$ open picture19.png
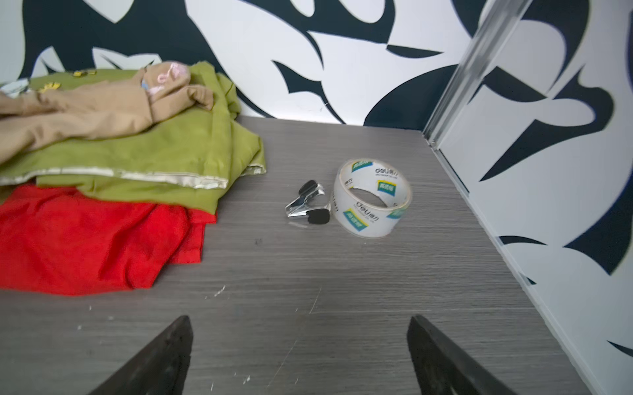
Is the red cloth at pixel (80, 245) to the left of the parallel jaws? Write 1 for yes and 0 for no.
1

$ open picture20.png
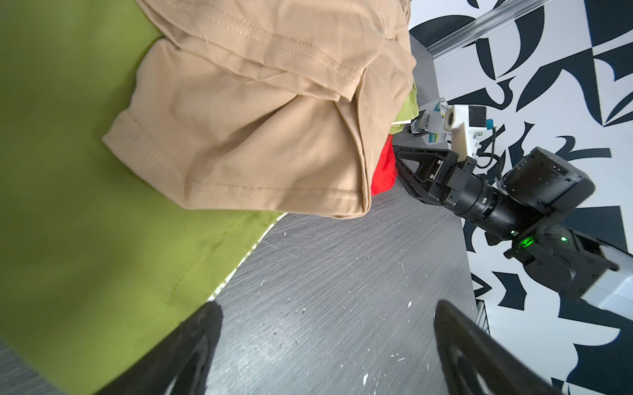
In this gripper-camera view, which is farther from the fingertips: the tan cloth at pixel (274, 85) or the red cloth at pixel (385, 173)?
The red cloth.

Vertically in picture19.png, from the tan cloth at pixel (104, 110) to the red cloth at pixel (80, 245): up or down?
Down.

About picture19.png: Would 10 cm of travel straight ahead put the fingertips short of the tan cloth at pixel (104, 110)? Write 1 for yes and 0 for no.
1

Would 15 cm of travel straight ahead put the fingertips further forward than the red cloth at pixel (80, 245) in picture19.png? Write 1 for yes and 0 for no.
1

